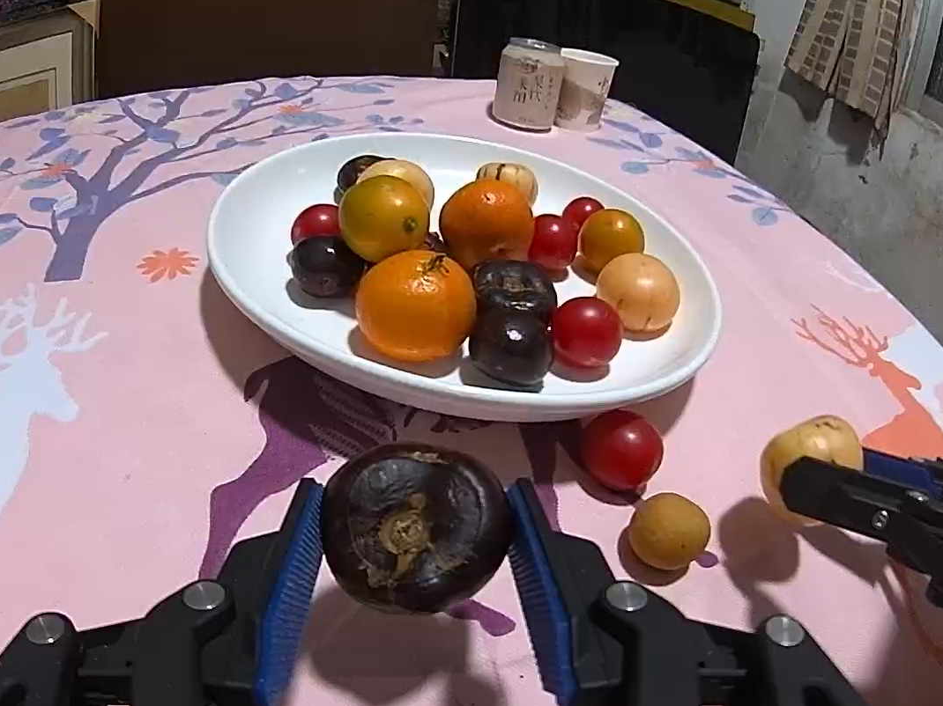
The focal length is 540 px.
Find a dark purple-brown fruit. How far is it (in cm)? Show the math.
Position in the image: (413, 518)
Opposite edges: (322, 528), (508, 528)
Size in the image = 508 − 322 = 186 px
Physical size ≈ 3.8 cm
Distance = focal length × physical size / size in the image = 540 × 3.8 / 186 = 11.0 cm
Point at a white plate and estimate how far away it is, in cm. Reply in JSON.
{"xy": [247, 235], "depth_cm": 25.1}
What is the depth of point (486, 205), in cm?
24.3
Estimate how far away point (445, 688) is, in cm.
13.2
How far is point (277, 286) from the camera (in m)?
0.24
